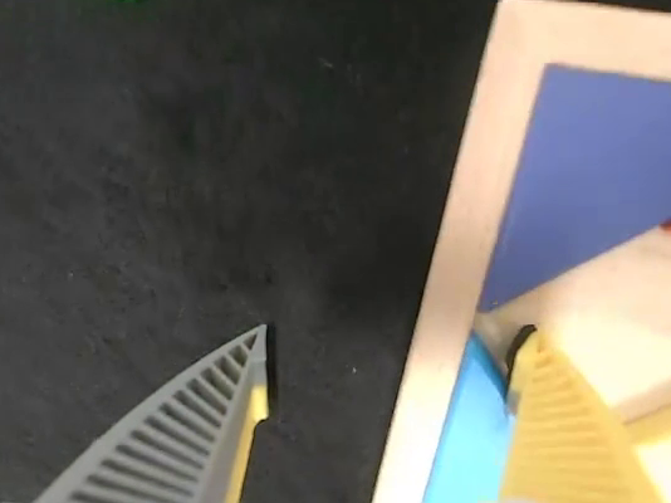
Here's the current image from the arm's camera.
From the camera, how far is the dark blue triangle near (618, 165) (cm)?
10.3
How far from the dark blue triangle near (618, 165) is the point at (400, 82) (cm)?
4.1
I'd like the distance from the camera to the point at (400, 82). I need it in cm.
10.9
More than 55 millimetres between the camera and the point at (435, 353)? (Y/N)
Y
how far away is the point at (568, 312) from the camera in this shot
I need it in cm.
11.5
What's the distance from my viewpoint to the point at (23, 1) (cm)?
11.8
